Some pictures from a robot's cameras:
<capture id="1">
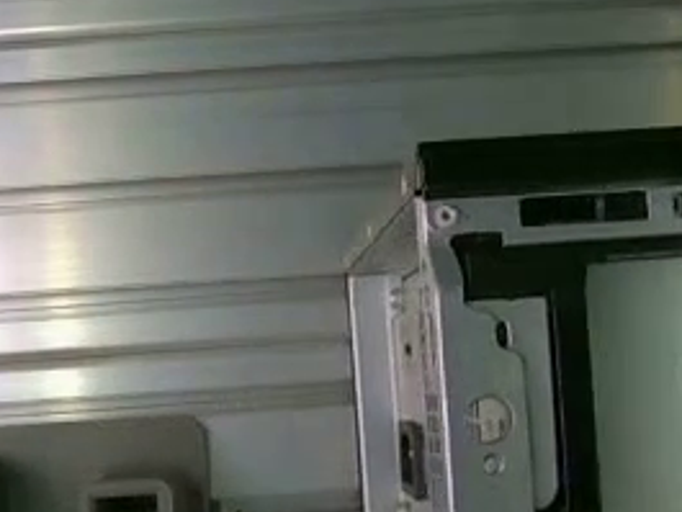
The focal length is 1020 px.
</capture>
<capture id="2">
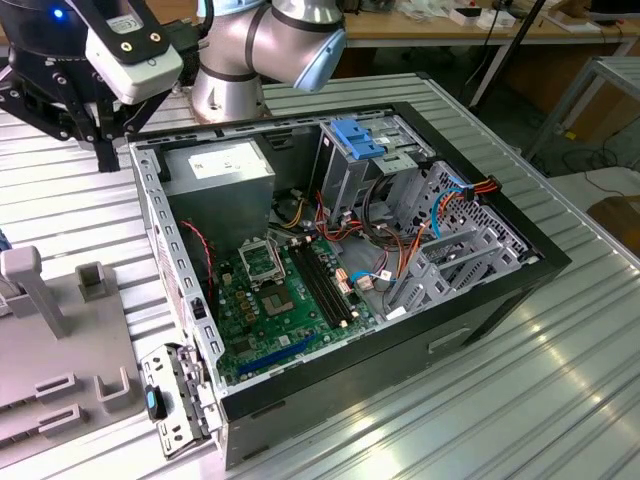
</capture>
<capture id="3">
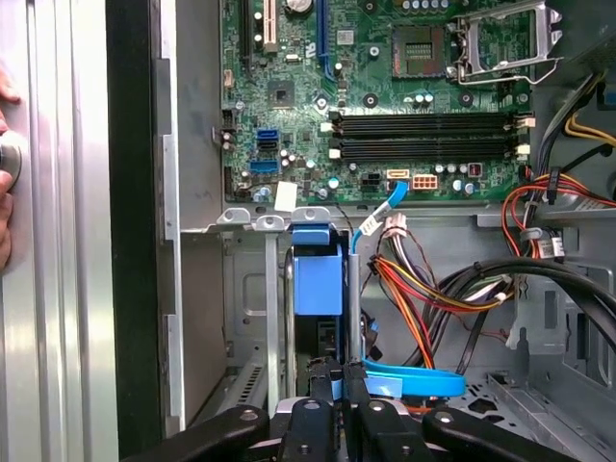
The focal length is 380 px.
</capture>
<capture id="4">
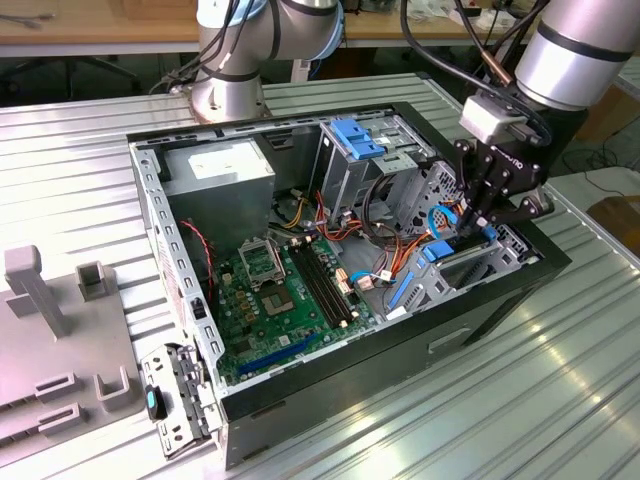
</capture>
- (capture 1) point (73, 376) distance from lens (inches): 14
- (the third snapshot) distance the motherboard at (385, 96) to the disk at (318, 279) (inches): 8
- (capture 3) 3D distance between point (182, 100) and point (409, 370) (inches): 8
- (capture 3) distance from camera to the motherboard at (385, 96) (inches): 12
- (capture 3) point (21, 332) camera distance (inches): 13
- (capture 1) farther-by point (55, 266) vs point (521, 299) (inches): 6
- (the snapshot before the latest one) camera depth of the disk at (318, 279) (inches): 7
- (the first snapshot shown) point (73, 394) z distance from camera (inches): 14
